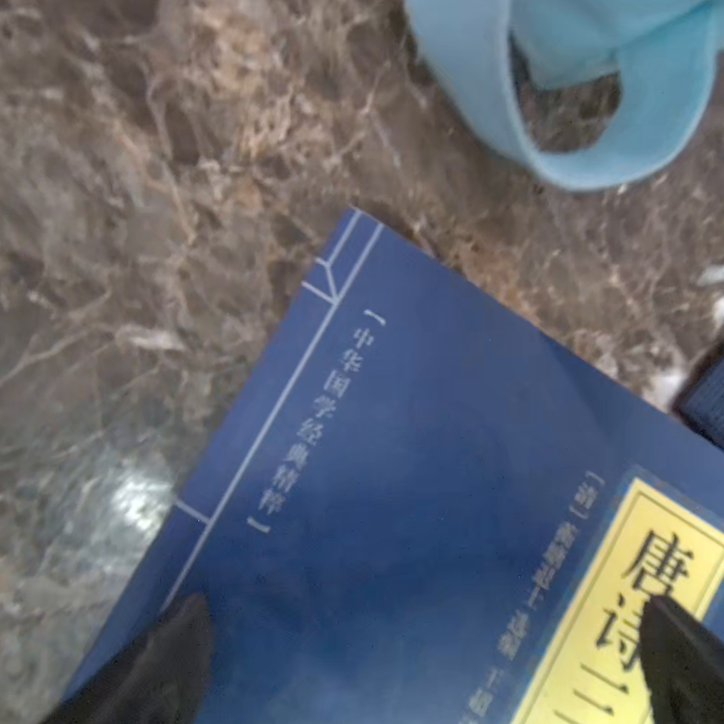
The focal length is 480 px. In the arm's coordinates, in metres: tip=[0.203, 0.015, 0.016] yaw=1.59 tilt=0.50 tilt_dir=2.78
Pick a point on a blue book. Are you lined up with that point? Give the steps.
Blue book: at (404, 476)
Going straight down, the gripper lands at: (406, 600)
Gap right in the picture ~ -0.001 m
Gap up in the picture ~ 0.025 m
Picture right, in the arm's axes = (cos(yaw), sin(yaw)) = (cos(1.59), sin(1.59)) = (-0.019, 1.000)
Picture up, in the arm's axes = (-sin(yaw), cos(yaw)) = (-1.000, -0.019)
Move = gap right * picture right + gap up * picture up = -0.001 * (-0.019, 1.000) + 0.025 * (-1.000, -0.019) = (-0.025, -0.001) m
New position = tip + move = (0.203, 0.015) + (-0.025, -0.001) = (0.178, 0.014) m
Distance to move = sqrt((-0.025)**2 + (-0.001)**2) = 0.025 m
Lined up (within 0.02 m)? 0.025 >= 0.02, so no
